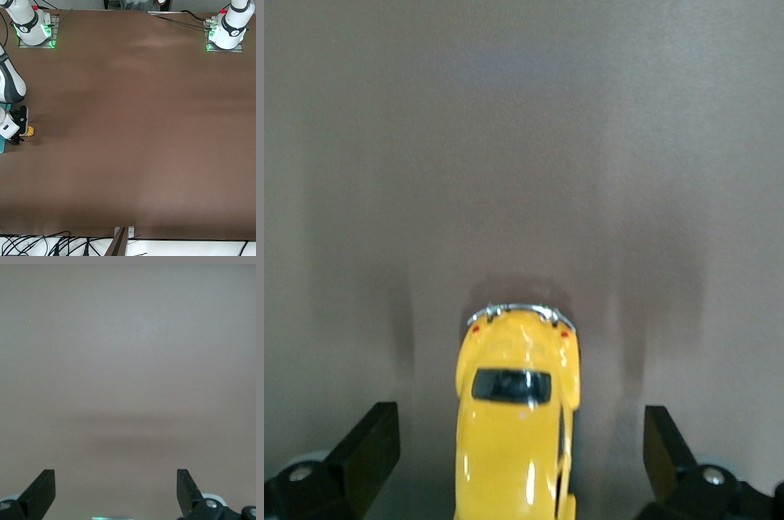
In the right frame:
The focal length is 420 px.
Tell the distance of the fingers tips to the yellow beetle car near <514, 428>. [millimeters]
30

